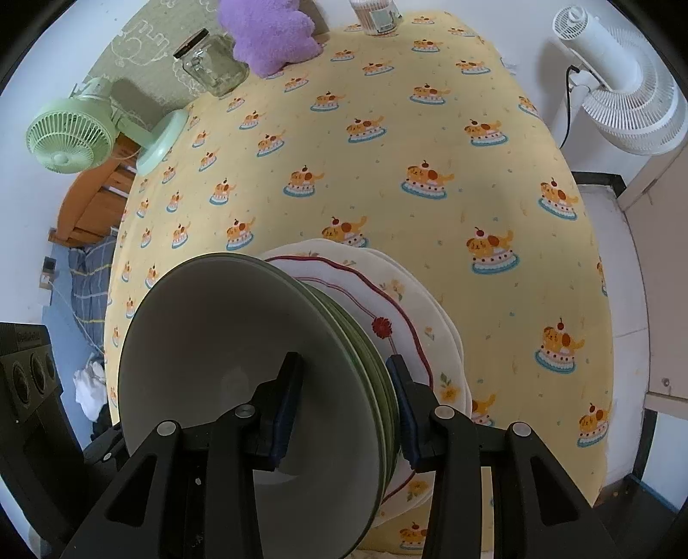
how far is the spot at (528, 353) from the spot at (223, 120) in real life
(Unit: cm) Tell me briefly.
Between the spot at (223, 120) and the spot at (528, 353), the distance is 47.6 cm.

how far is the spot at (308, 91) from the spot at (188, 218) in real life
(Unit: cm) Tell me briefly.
Between the spot at (188, 218) and the spot at (308, 91), the distance is 22.6 cm.

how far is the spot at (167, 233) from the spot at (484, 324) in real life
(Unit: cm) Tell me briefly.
Between the spot at (484, 324) and the spot at (167, 233), the distance is 39.3 cm.

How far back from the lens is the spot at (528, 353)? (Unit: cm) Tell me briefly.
From the lens, the spot at (528, 353) is about 14.6 cm away.

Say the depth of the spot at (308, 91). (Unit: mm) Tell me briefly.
The distance between the lens and the spot at (308, 91) is 264 mm.

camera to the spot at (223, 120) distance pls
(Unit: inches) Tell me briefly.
The spot at (223, 120) is at a depth of 12.6 in.

